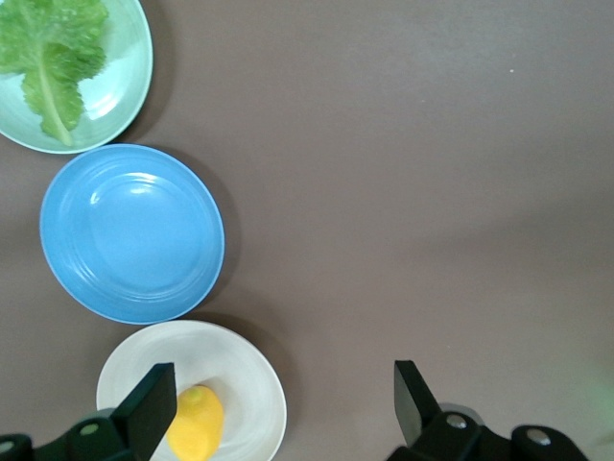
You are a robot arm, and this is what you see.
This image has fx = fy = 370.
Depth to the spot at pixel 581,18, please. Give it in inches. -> 14.2 inches.
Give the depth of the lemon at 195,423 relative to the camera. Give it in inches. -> 15.5 inches.
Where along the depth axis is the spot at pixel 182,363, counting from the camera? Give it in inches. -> 17.3 inches.
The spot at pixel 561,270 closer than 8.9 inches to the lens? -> No.
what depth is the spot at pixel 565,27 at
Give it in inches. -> 14.3 inches.
